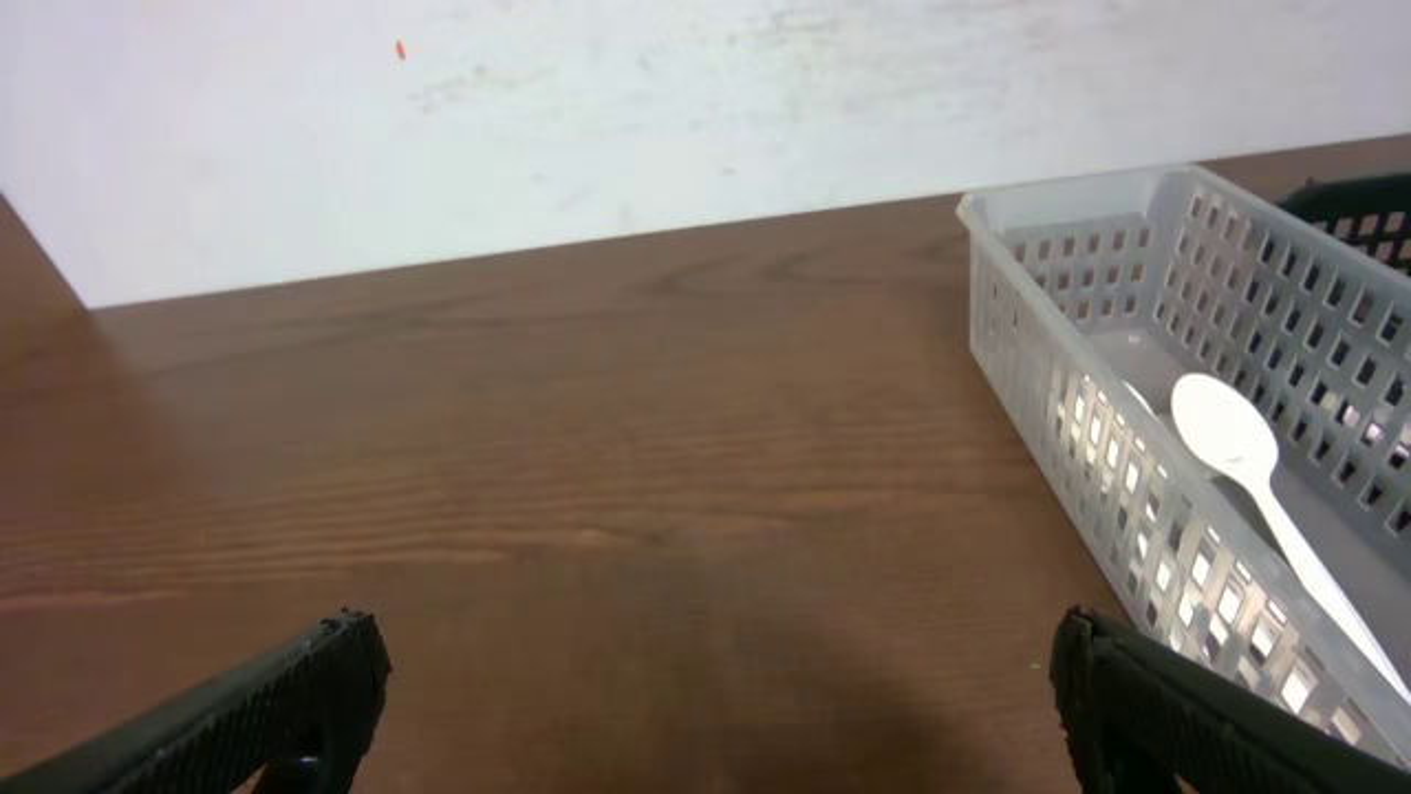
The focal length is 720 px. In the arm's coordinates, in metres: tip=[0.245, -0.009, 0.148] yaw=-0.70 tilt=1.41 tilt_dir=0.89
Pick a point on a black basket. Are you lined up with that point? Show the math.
Black basket: at (1359, 208)
Spot straight below the gripper: below the image
Error right in the image ~ 0.305 m
Error up in the image ~ 0.274 m
Image right, in the arm's axes = (cos(yaw), sin(yaw)) = (cos(-0.70), sin(-0.70)) = (0.765, -0.644)
Image up, in the arm's axes = (-sin(yaw), cos(yaw)) = (0.644, 0.765)
Move = error right * image right + error up * image up = 0.305 * (0.765, -0.644) + 0.274 * (0.644, 0.765) = (0.410, 0.013) m
Goal = tip + move = (0.245, -0.009) + (0.410, 0.013) = (0.655, 0.004) m
Distance to move = sqrt(0.410**2 + 0.013**2) = 0.410 m
Lined up (within 0.02 m)? 0.410 >= 0.02, so no
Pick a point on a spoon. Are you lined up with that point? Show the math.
Spoon: at (1226, 433)
Spot straight below the gripper: below the image
Error right in the image ~ 0.217 m
Error up in the image ~ 0.192 m
Image right, in the arm's axes = (cos(yaw), sin(yaw)) = (cos(-0.70), sin(-0.70)) = (0.765, -0.644)
Image up, in the arm's axes = (-sin(yaw), cos(yaw)) = (0.644, 0.765)
Move = error right * image right + error up * image up = 0.217 * (0.765, -0.644) + 0.192 * (0.644, 0.765) = (0.290, 0.007) m
Goal = tip + move = (0.245, -0.009) + (0.290, 0.007) = (0.535, -0.002) m
Distance to move = sqrt(0.290**2 + 0.007**2) = 0.290 m
Lined up (within 0.02 m)? 0.290 >= 0.02, so no
